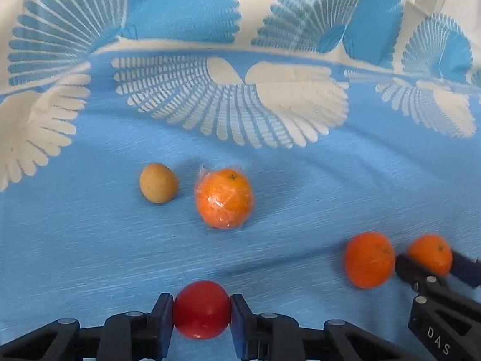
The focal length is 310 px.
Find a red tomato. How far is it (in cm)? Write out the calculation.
Location: (201, 309)
Edges: (201, 280), (201, 338)
Span in pixels = 338 - 280 = 58 px
True span ≈ 2.7 cm
Depth = focal length × true span / span in pixels = 310 × 2.7 / 58 = 14.4 cm
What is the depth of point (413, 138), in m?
0.284
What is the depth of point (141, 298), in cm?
17.8
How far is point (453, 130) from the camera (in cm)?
30.9
